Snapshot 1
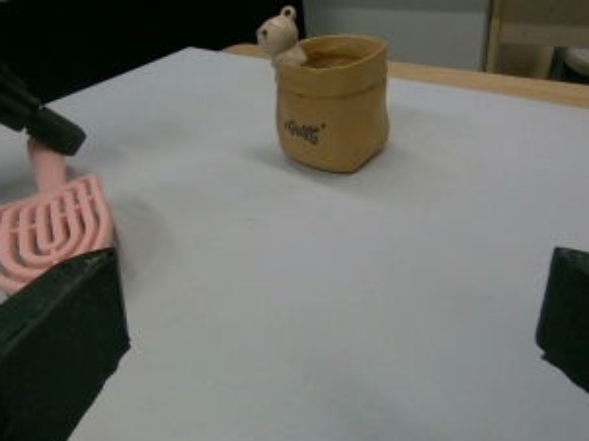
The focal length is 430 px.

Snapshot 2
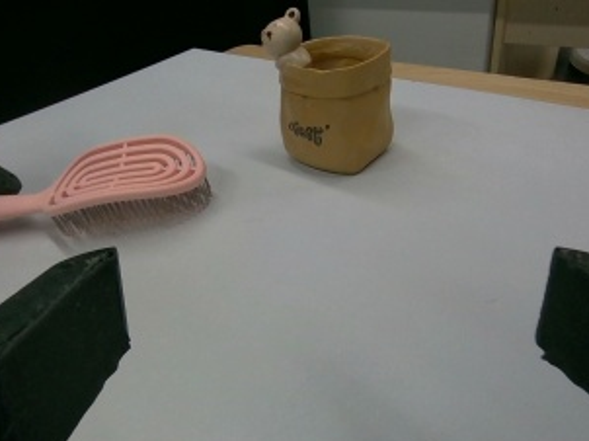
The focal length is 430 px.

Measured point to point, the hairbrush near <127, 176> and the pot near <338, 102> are 15.4 centimeters apart.
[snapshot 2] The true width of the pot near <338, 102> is 7.5 centimeters.
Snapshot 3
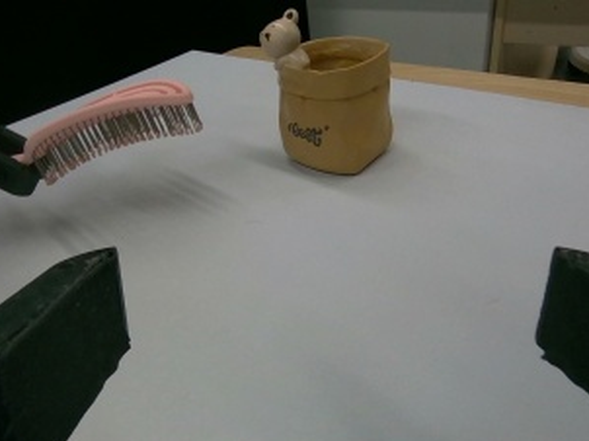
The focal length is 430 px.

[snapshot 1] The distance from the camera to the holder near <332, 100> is 27.2 centimeters.
